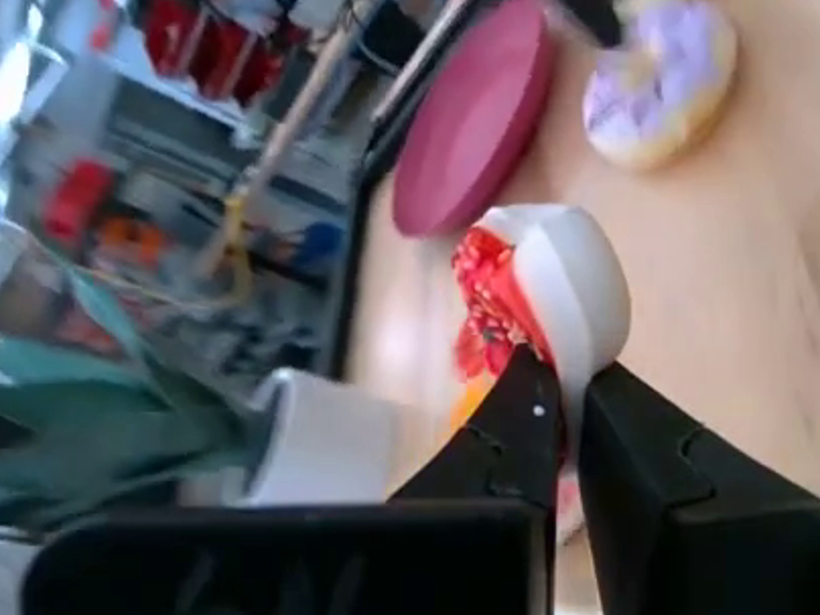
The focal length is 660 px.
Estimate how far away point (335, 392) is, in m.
0.422
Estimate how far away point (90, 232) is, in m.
2.612
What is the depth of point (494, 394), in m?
0.086
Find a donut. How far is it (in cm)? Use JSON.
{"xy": [658, 80], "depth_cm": 27.8}
